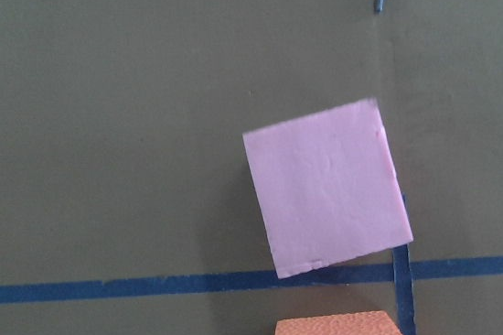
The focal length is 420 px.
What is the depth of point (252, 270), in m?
0.239
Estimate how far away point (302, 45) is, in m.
0.250
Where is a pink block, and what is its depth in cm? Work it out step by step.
Pixel: (324, 175)
Edges: (307, 115), (346, 259)
Size in the image = sqrt((346 - 307)^2 + (259 - 115)^2) = 149 px
Actual size: about 6.5 cm
Distance from the camera = focal length * actual size / size in the image = 420 * 6.5 / 149 = 18.3 cm
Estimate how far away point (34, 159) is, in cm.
24.7
